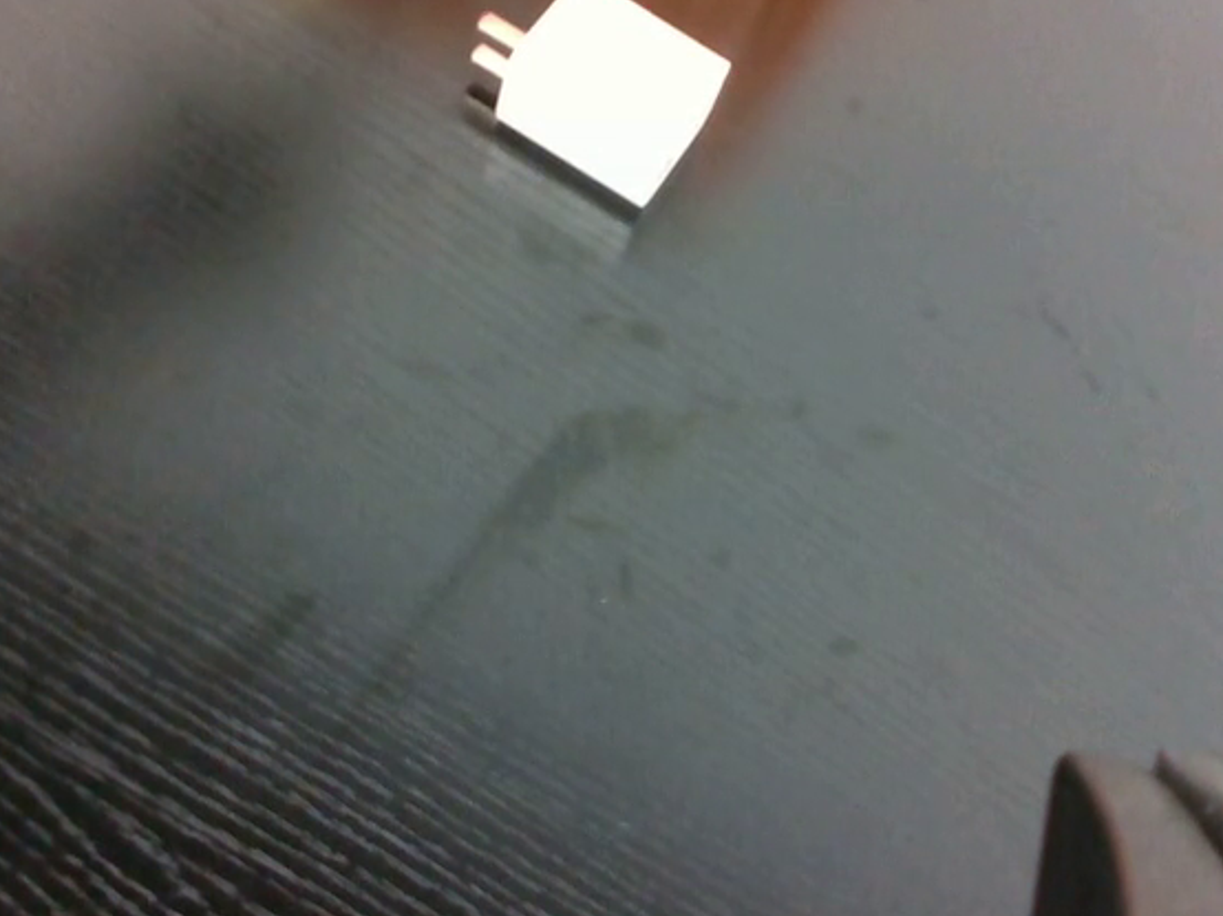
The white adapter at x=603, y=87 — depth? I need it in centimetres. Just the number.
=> 39.3
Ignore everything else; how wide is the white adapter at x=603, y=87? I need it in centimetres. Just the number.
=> 7.1
